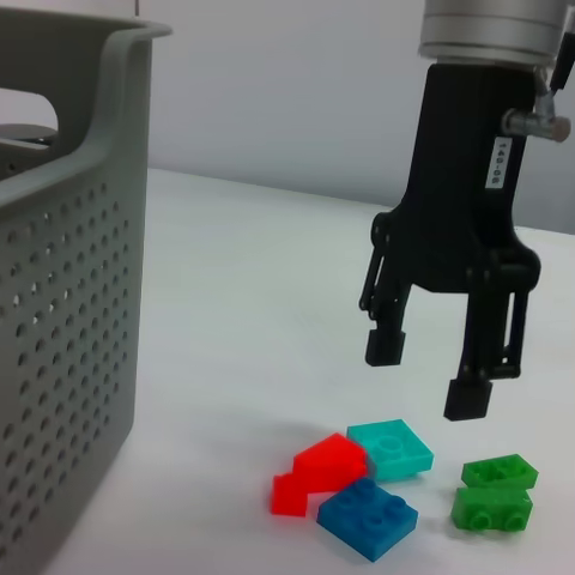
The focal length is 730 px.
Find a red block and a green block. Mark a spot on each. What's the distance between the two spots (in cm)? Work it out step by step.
Red block: pixel (332, 464), depth ≈ 33.5 cm
Green block: pixel (502, 509), depth ≈ 31.9 cm
Gap across the image ≈ 7.3 cm
Depth gap = 33.5 − 31.9 = 1.6 cm
Straight-line distance = √(gap across the image² + depth gap²) = √(7.3² + 1.6²) = 7.5 cm
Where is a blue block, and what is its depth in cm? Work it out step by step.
Position in the image: (364, 515)
Edges: (337, 494), (400, 540)
Apparent size = √((400 − 337)² + (540 − 494)²) = 78 px
Real size ≈ 3.2 cm
Distance from the camera = focal length × real size / apparent size = 730 × 3.2 / 78 = 29.9 cm
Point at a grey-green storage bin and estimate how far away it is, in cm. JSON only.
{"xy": [12, 238], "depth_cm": 21.5}
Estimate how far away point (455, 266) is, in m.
0.296
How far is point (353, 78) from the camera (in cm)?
78.4
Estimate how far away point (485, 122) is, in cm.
27.7
